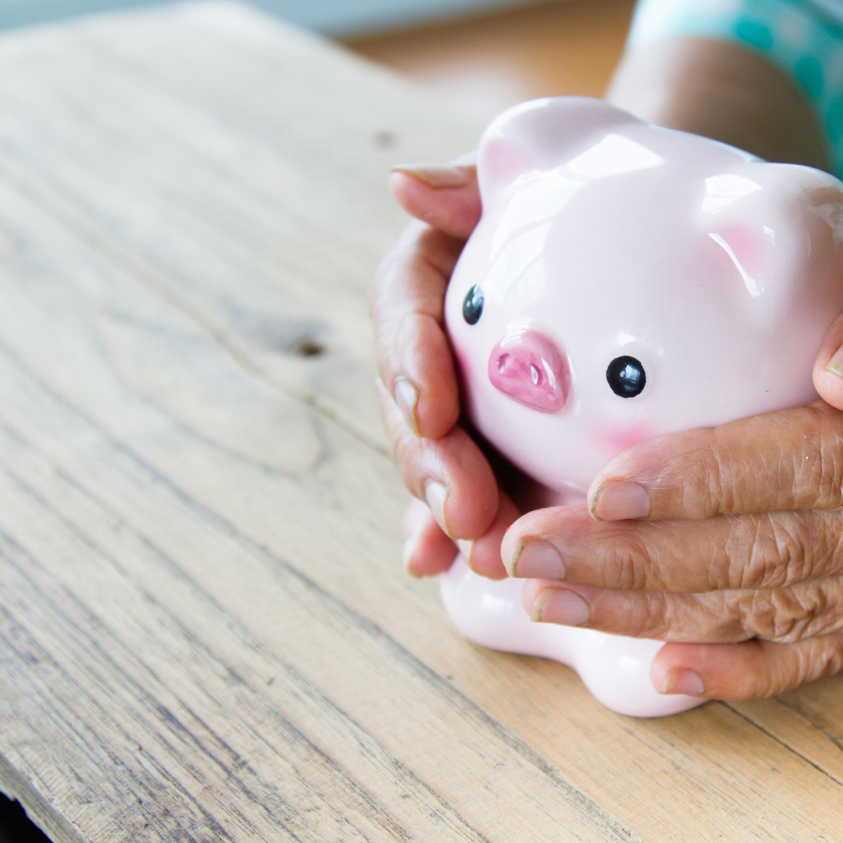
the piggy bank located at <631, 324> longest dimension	5.1in
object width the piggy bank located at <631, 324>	3.6in
